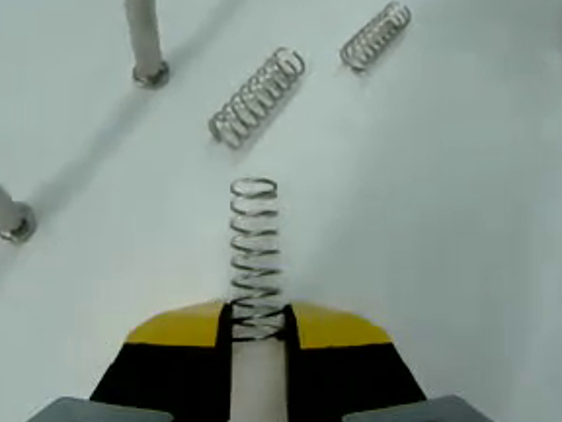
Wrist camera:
Q: How far is pixel (x=322, y=141) from me, looking through this camera?
A: About 0.171 meters.
Q: How far is pixel (x=260, y=8) located from pixel (x=502, y=354)?
A: About 0.204 meters.
Q: Please tell me the depth of pixel (x=502, y=354) as seen from the camera.
A: About 0.138 meters.
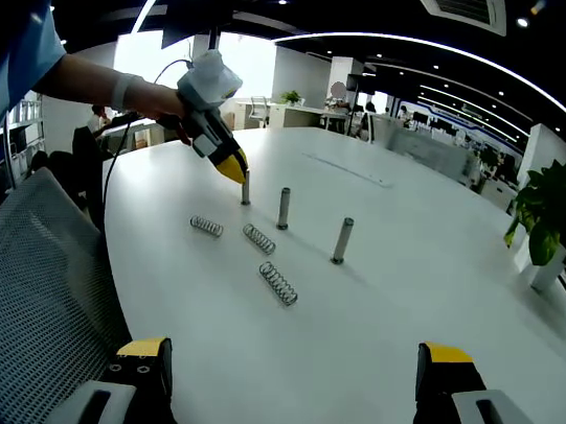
Q: How far is pixel (x=219, y=398) from me, looking through this camera?
A: About 0.113 meters.
Q: How far is pixel (x=284, y=313) located from pixel (x=181, y=253)?
A: About 0.144 meters.
Q: Please tell me the depth of pixel (x=141, y=263) as seen from the camera.
A: About 0.221 meters.
